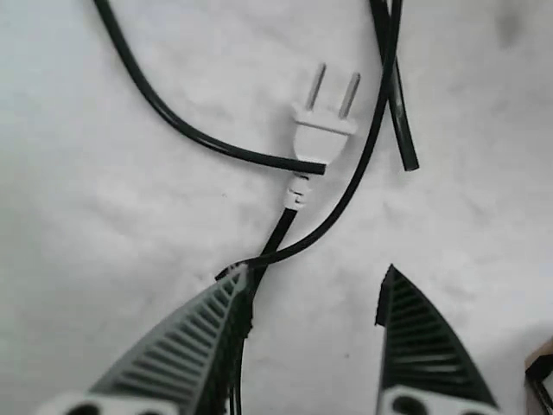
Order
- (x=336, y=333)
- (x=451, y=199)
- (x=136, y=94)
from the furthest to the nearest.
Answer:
(x=336, y=333) > (x=451, y=199) > (x=136, y=94)

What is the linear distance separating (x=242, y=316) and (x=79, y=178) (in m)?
0.082

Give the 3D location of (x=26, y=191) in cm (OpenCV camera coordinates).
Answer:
(-9.2, -0.6, 14.4)

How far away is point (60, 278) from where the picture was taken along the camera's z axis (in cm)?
16.0

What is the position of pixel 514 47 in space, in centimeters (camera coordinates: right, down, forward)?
(8.3, -5.6, 13.7)

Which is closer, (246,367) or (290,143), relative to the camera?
(290,143)

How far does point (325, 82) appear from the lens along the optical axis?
0.137 metres

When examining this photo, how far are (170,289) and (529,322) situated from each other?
0.174 m

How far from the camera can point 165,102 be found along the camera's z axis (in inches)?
5.32

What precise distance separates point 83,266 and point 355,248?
0.112 metres

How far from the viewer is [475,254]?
0.173 meters

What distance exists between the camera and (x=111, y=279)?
162 mm

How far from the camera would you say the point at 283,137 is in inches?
5.65

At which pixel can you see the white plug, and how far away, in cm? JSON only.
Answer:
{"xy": [324, 130], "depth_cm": 13.6}

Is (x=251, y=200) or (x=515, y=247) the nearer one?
(x=251, y=200)

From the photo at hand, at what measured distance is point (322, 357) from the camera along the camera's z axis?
0.627ft

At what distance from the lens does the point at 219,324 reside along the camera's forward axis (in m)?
0.099

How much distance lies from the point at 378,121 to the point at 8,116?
12.7 centimetres
